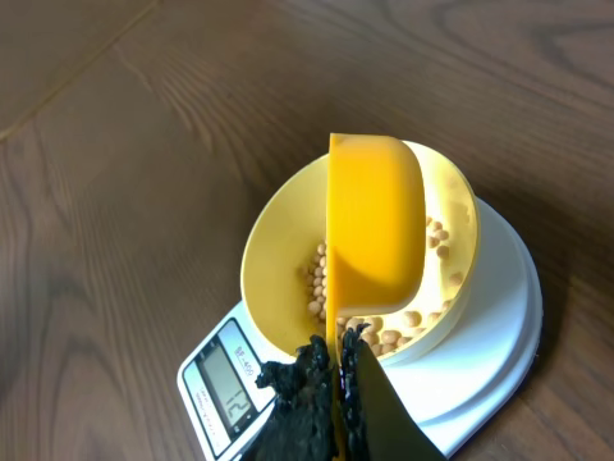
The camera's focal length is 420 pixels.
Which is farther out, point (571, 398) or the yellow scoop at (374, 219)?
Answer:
It would be point (571, 398).
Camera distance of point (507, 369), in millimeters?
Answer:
183 mm or so.
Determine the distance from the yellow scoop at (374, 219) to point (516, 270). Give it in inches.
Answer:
Best guess: 5.2 in.
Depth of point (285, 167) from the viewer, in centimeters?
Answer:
37.3 cm or so.
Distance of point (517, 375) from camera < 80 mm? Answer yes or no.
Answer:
no
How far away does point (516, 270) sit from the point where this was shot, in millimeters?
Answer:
194 mm from the camera.
